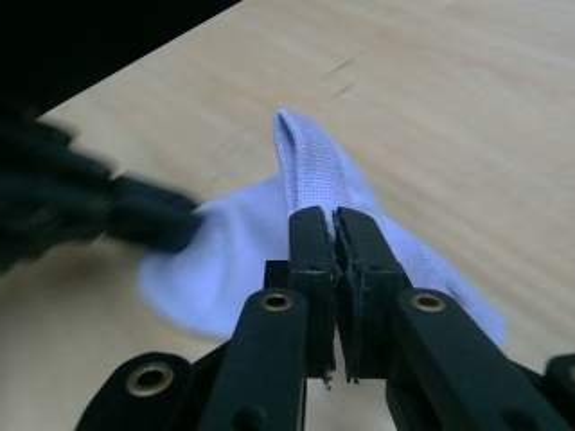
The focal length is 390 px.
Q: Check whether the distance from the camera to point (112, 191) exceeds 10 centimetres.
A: yes
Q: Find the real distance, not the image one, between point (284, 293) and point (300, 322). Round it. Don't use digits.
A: one centimetre
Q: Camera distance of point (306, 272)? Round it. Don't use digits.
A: eight centimetres
